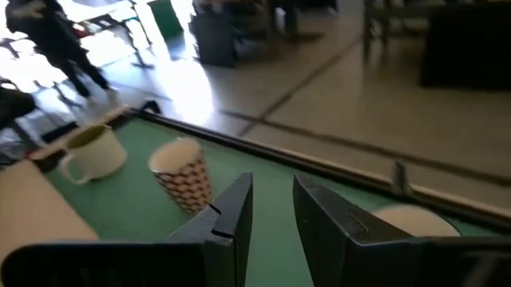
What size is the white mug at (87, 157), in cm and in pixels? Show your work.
Real size ~ 14.7 cm
Opposite edges: (61, 172), (117, 140)
Apparent size = sqrt((117 - 61)**2 + (172 - 140)**2) = 64 px
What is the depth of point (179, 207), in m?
0.439
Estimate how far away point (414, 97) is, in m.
2.094
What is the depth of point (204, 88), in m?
2.713
